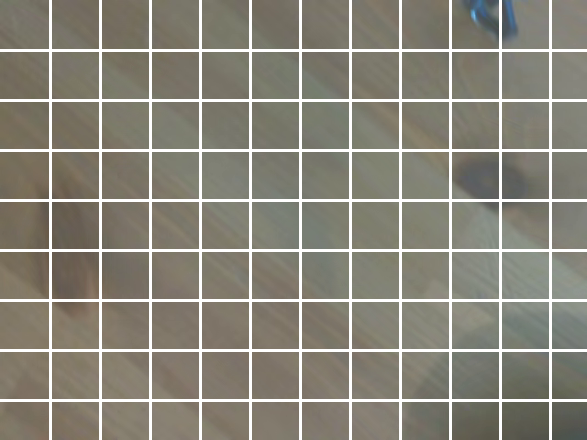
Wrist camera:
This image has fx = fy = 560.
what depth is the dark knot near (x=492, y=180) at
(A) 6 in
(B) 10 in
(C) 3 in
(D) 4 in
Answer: (B) 10 in
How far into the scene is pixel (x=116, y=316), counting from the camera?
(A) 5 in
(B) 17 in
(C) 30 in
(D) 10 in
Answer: (D) 10 in
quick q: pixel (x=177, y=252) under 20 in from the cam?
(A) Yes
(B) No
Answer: (A) Yes
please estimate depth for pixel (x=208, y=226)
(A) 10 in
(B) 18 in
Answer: (A) 10 in
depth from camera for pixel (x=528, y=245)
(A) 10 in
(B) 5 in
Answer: (A) 10 in
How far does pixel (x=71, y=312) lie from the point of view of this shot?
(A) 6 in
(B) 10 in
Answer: (B) 10 in
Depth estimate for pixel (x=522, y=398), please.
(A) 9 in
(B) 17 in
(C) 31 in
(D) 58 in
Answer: (A) 9 in
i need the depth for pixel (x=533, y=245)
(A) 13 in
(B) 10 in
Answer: (B) 10 in
